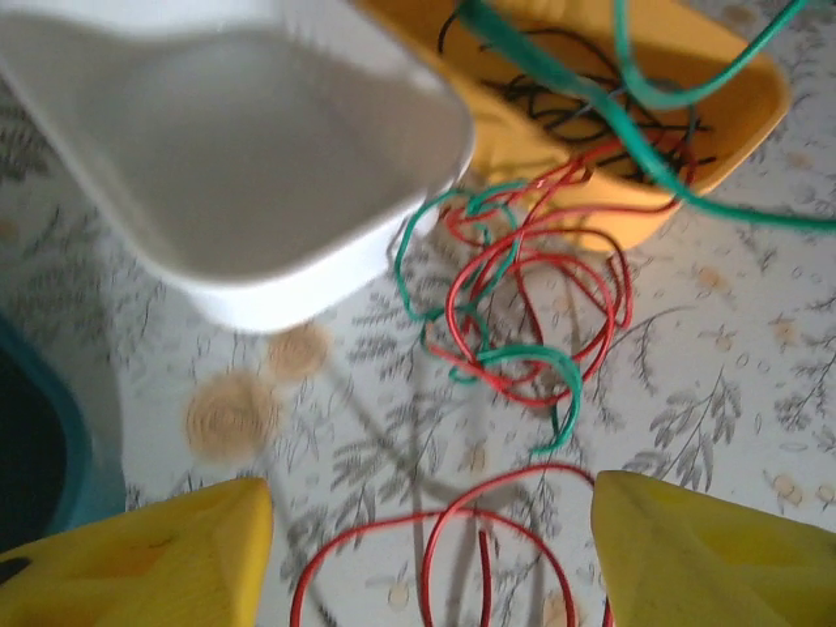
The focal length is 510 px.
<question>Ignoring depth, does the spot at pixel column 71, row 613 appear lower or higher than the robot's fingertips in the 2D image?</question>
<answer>In the 2D image, the spot at pixel column 71, row 613 appears lower than the robot's fingertips.</answer>
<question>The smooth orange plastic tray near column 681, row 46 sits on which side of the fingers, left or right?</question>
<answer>Right.</answer>
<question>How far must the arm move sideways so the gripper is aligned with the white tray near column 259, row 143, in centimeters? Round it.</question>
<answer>Looks like 10 centimeters left.</answer>
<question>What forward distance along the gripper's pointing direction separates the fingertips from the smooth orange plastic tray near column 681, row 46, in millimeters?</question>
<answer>Approx. 289 millimeters.</answer>
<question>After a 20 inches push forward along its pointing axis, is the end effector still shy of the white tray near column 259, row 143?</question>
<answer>No</answer>
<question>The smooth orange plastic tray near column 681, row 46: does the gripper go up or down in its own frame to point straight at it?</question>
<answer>Shift up.</answer>
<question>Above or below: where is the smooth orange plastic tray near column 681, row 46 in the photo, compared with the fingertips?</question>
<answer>The smooth orange plastic tray near column 681, row 46 appears above the fingertips in the photo.</answer>
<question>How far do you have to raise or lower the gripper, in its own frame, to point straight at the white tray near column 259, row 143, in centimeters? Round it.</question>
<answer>It's 3 centimeters up in the gripper's frame.</answer>
